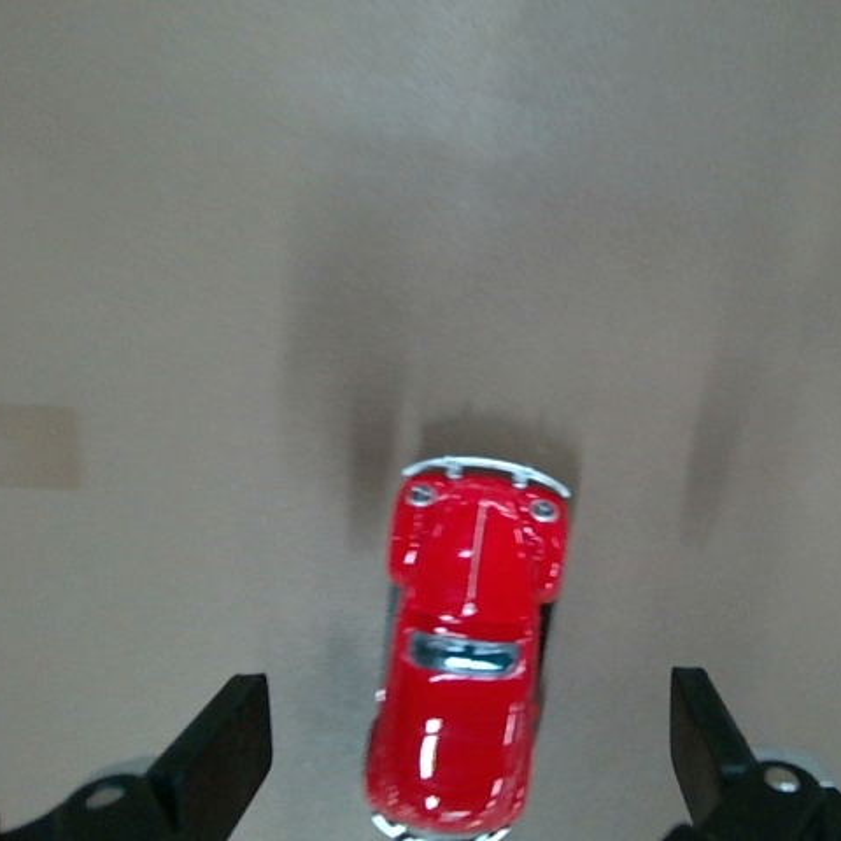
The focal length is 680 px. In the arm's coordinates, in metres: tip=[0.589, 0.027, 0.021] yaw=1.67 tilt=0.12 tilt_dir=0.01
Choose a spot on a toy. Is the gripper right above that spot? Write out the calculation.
Toy: pixel (479, 533)
Going straight down, the gripper lands at: (475, 679)
Gap right in the image ≈ 0.001 m
Gap up in the image ≈ 0.034 m
Image right, in the arm's axes = (cos(yaw), sin(yaw)) = (cos(1.67), sin(1.67)) = (-0.099, 0.995)
Image up, in the arm's axes = (-sin(yaw), cos(yaw)) = (-0.995, -0.099)
Move = gap right × image right + gap up × image up = 0.001 × (-0.099, 0.995) + 0.034 × (-0.995, -0.099) = (-0.034, -0.002) m
New position = tip + move = (0.589, 0.027) + (-0.034, -0.002) = (0.555, 0.025) m
Length of the move = √((-0.034)² + (-0.002)²) = 0.034 m
Lined up (within 0.02 m)? 0.034 ≥ 0.02, so no
